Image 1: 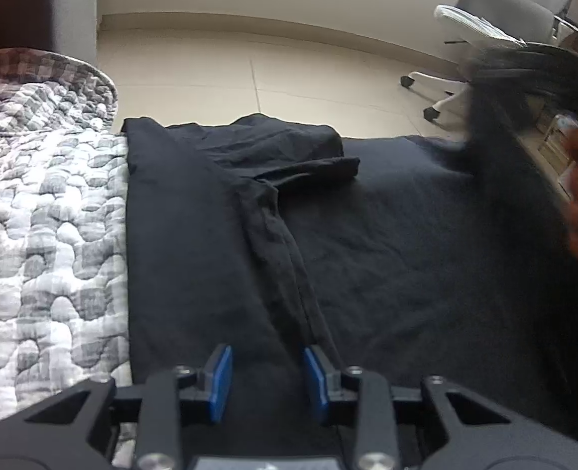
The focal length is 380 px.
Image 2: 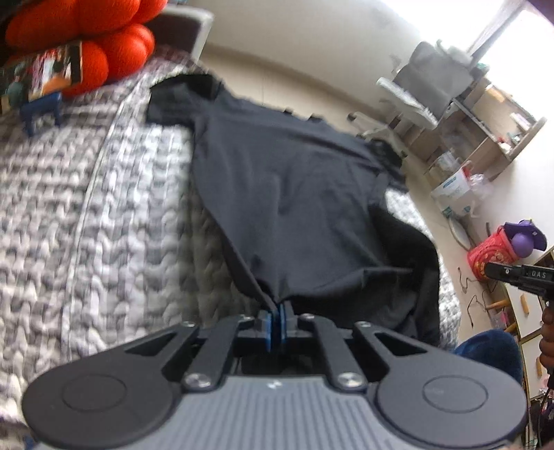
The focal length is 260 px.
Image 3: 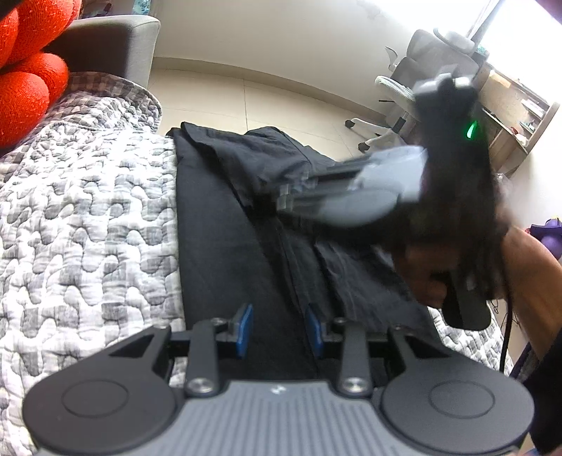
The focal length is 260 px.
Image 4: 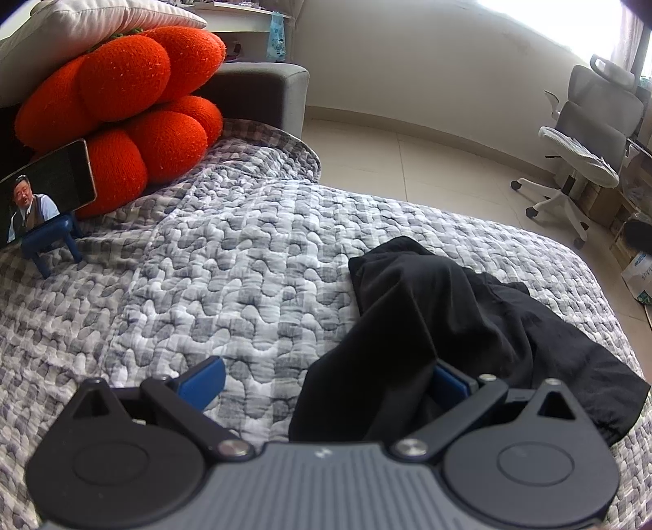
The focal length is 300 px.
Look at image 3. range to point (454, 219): 4.3 inches.
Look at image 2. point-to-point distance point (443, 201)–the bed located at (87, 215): 85.9 inches.
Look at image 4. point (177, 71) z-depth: 12.4 inches.
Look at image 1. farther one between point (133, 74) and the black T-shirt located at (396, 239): Point (133, 74).
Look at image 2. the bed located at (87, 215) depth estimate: 9.4 inches.
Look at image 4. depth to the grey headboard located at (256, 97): 20.1 inches.
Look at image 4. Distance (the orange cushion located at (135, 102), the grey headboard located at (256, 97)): 11.0 inches.
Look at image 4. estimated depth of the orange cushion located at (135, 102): 11.5 inches.
